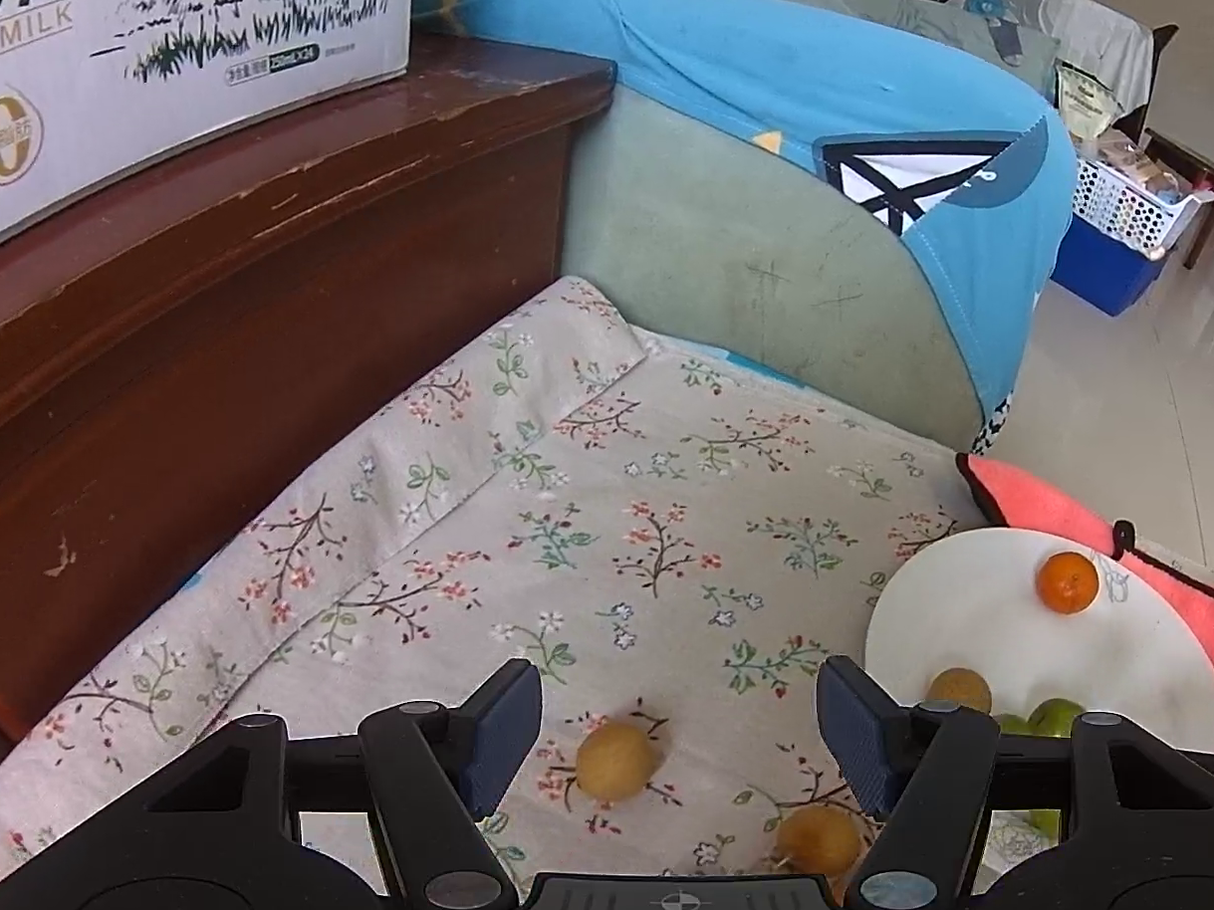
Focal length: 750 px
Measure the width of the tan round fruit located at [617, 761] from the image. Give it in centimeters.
2.7 cm.
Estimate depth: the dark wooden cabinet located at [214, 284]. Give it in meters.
0.224 m.
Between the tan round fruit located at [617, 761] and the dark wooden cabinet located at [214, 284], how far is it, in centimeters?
22.6 cm.
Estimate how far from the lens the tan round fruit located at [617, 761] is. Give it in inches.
9.8 in.
